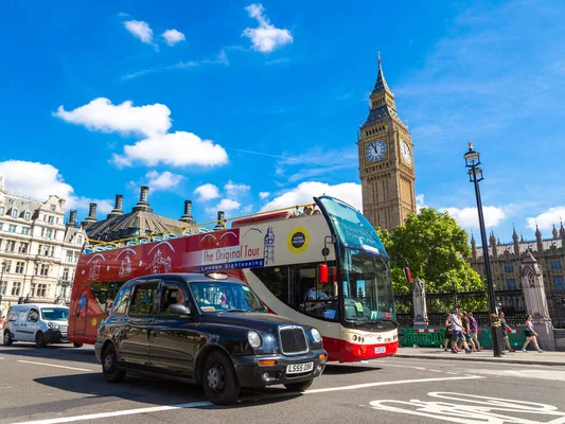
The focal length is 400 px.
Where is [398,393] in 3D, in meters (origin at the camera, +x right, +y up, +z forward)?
(1.79, -2.82, 6.21)

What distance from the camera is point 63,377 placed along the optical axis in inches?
295

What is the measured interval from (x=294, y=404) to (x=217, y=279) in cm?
243

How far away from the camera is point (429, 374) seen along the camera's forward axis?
354 inches

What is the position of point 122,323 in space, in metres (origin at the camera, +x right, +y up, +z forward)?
(-2.89, -2.02, 7.11)

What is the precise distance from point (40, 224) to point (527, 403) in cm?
6592

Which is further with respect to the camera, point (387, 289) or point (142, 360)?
point (387, 289)

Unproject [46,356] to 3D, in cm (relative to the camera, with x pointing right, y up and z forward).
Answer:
(-728, -446, 1205)

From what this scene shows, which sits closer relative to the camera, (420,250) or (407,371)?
(407,371)

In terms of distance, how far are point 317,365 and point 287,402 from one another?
0.63 m

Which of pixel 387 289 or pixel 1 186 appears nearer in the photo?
pixel 387 289

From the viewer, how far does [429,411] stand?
4969 mm

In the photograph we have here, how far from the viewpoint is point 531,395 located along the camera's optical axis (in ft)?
20.8

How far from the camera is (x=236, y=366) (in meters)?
5.01

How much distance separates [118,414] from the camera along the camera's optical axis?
4.63 meters

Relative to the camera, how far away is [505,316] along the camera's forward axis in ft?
61.6

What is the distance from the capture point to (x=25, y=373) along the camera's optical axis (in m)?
7.98

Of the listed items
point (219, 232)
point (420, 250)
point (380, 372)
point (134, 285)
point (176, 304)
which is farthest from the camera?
point (420, 250)

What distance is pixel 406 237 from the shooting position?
4084 centimetres

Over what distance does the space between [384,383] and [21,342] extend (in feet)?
66.0

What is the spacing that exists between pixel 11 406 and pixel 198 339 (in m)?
2.52

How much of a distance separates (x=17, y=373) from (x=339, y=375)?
6.65 metres

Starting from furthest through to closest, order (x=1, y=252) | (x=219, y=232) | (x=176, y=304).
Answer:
1. (x=1, y=252)
2. (x=219, y=232)
3. (x=176, y=304)
